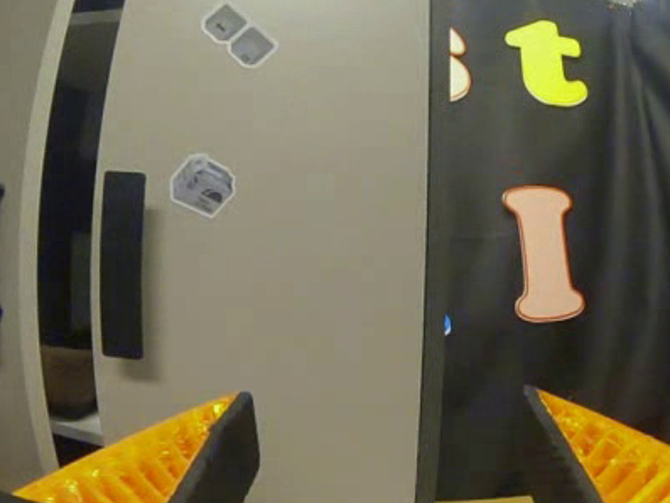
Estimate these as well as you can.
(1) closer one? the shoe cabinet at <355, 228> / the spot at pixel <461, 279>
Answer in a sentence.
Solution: The shoe cabinet at <355, 228> is nearer.
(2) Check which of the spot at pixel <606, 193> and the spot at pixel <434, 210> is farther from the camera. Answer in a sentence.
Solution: The spot at pixel <606, 193>, it's more distant.
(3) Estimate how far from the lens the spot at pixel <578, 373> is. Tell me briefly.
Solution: 1.061 m, roughly.
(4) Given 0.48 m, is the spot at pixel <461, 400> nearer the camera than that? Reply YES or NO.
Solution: NO
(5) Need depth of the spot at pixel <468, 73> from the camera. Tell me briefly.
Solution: 1.124 m, roughly.
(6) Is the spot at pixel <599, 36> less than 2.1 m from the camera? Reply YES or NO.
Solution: YES
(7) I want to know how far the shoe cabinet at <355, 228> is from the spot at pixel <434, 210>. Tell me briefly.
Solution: Straight line: 0.060 m.
